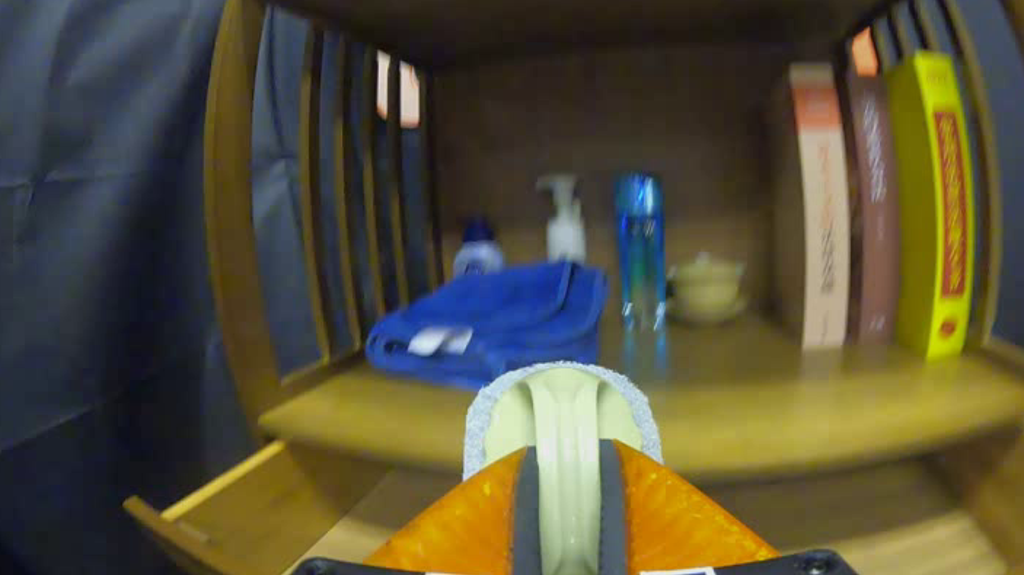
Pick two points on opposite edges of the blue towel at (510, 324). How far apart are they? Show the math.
Physical size ≈ 20.0 cm
Edges: (367, 353), (602, 306)
Size in the image = √((602 − 367)² + (353 − 306)²) = 240 px
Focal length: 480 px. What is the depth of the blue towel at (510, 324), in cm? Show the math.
Distance from the camera = focal length × physical size ÷ size in the image = 480 × 20.0 ÷ 240 = 40.0 cm
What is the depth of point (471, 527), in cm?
9.1
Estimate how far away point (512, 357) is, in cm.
33.5
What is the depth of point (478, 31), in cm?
47.3
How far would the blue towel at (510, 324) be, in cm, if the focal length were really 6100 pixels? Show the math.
Distance from the camera = focal length × physical size ÷ size in the image = 6100 × 20.0 ÷ 240 = 508.3 cm
